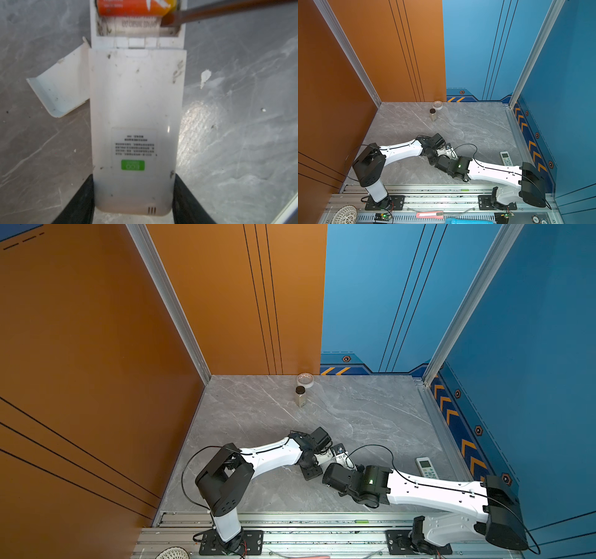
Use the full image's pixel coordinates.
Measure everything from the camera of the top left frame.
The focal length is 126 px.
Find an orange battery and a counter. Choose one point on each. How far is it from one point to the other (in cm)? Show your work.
Orange battery: pixel (133, 7), depth: about 6.7 cm
Counter: pixel (16, 154), depth: about 12.6 cm
Gap across the image: about 14.9 cm
Depth gap = 12.6 - 6.7 = 5.9 cm
Distance = sqrt(gap across the image^2 + depth gap^2) = sqrt(14.9^2 + 5.9^2) = 16.0 cm
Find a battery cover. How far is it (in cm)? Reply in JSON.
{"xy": [61, 88], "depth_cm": 10.7}
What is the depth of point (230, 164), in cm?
11.3
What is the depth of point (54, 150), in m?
0.121
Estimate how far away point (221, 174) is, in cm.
11.6
